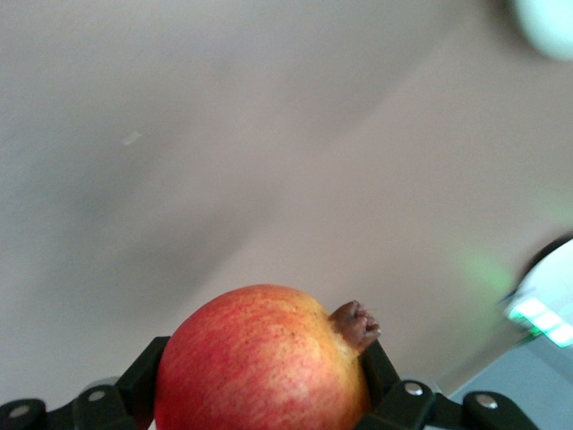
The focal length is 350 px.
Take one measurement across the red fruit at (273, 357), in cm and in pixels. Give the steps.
Physical size ~ 7.3 cm
Edge pixels: (162, 357), (357, 357)
Size in pixels = 357 - 162 = 195 px
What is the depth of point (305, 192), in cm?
31.2
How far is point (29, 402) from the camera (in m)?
0.101
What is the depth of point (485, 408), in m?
0.094
